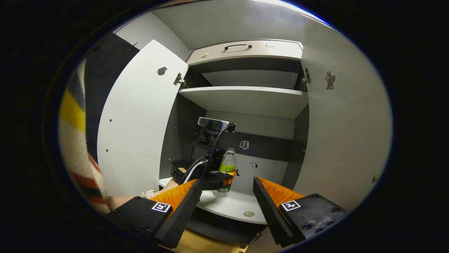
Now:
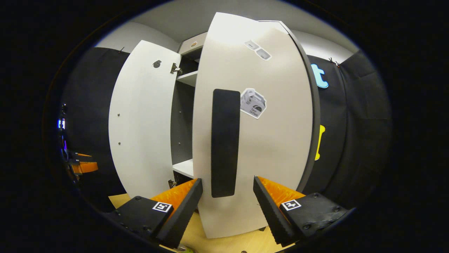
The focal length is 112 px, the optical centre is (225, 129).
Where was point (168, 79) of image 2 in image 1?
[169, 90]
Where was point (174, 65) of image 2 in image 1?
[179, 76]
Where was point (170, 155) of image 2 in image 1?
[158, 169]
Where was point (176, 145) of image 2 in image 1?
[166, 160]
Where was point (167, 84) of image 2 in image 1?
[167, 96]
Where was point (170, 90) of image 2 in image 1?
[169, 103]
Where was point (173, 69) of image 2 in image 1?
[177, 79]
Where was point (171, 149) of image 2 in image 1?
[160, 163]
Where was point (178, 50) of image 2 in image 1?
[186, 59]
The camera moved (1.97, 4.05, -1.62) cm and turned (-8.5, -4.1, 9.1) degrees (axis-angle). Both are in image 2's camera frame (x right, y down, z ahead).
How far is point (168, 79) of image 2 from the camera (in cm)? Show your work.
Match in image 1: (169, 90)
Lens distortion: too large to triangulate
Estimated depth ≈ 37.7 cm
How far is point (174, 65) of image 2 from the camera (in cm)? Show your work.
Match in image 1: (179, 76)
Lens distortion: too large to triangulate
Estimated depth ≈ 38.5 cm
